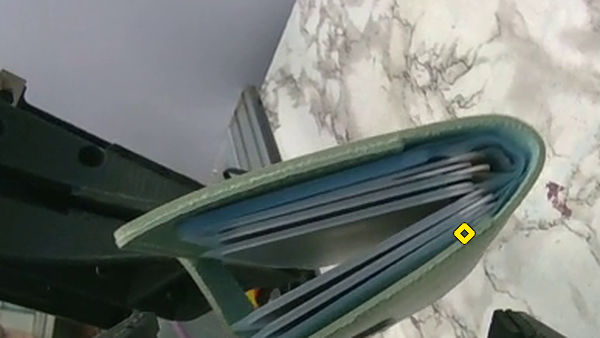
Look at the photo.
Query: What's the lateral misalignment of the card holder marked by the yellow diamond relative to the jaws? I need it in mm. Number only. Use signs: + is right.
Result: +29
